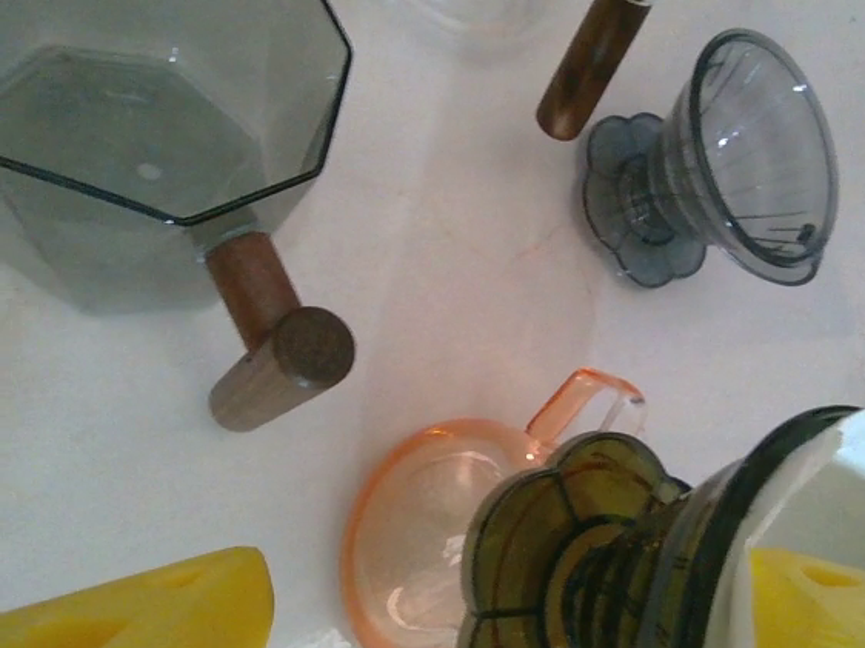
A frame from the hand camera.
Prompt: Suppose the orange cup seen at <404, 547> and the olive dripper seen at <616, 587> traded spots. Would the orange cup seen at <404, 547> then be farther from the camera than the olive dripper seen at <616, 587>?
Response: no

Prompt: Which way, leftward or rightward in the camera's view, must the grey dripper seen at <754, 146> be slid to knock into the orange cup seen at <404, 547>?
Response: leftward

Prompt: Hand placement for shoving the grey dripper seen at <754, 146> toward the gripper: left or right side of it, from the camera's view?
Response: right

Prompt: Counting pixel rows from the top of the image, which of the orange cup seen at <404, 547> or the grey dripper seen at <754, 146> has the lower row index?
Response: the grey dripper

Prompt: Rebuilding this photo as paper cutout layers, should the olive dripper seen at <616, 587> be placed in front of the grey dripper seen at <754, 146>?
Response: yes

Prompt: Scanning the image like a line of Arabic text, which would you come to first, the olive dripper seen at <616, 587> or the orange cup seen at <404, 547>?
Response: the olive dripper

